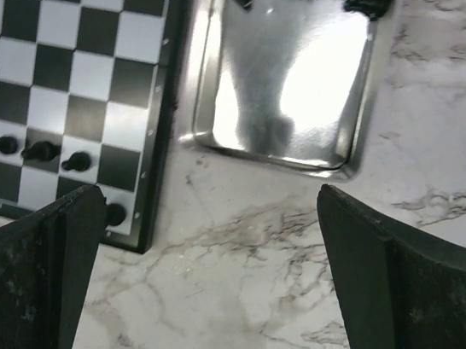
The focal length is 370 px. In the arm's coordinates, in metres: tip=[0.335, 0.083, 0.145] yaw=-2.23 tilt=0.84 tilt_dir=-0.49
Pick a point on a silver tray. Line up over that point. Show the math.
Silver tray: at (285, 93)
Spot straight below the gripper: (246, 163)
Offset right in the image ~ 0.028 m
Offset up in the image ~ 0.050 m
Image right, in the arm's axes = (cos(yaw), sin(yaw)) = (cos(-2.23), sin(-2.23)) = (-0.612, -0.790)
Image up, in the arm's axes = (-sin(yaw), cos(yaw)) = (0.790, -0.612)
Move = offset right * image right + offset up * image up = 0.028 * (-0.612, -0.790) + 0.050 * (0.790, -0.612) = (0.022, -0.053) m
New position = tip + move = (0.335, 0.083) + (0.022, -0.053) = (0.357, 0.030) m
Length of the move = sqrt(0.022**2 + (-0.053)**2) = 0.057 m
Lined up before moving (within 0.02 m)? 0.057 >= 0.02, so no
